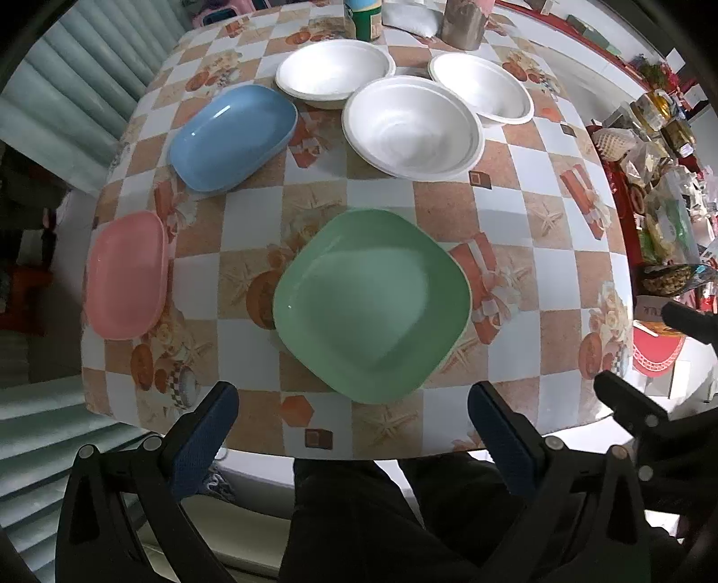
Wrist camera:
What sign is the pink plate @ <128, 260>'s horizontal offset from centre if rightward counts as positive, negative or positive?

negative

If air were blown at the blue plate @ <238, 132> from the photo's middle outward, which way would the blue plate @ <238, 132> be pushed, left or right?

left

